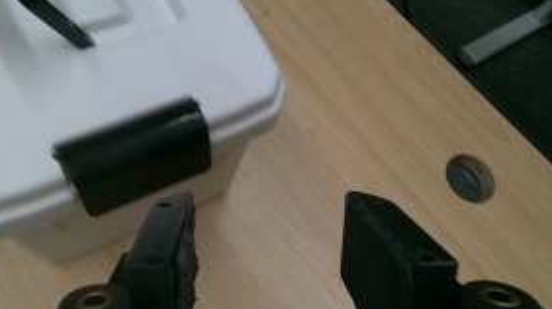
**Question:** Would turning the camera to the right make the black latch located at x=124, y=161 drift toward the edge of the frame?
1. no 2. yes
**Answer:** 2. yes

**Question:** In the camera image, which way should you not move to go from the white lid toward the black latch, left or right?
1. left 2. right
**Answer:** 1. left

